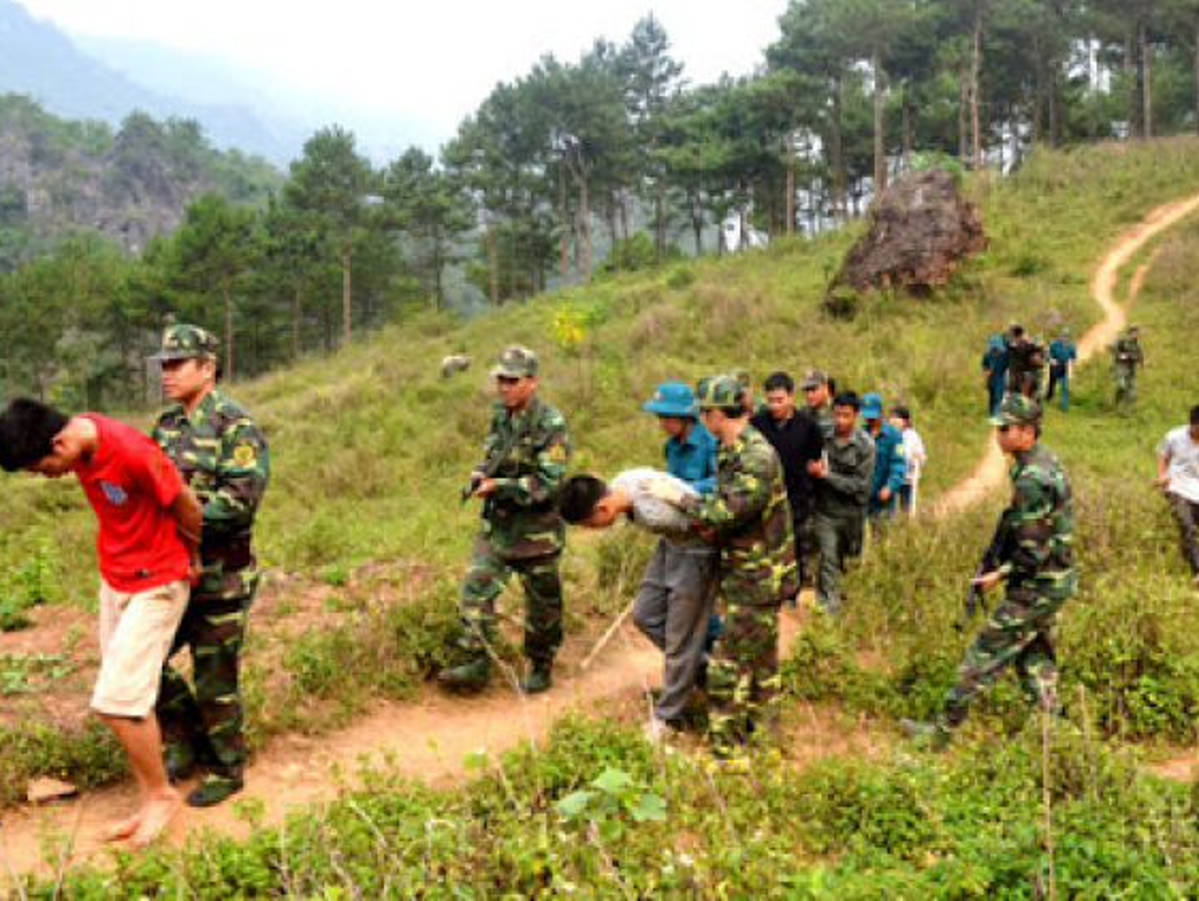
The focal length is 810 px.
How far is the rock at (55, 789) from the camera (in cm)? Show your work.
Opposite edges: (25, 796), (79, 787)
Physical size ≈ 25.2 cm
Size in pixels = √((79 − 25)² + (796 − 787)²) = 55 px
Depth = focal length × physical size ÷ size in pixels = 810 × 25.2 ÷ 55 = 371.1 cm
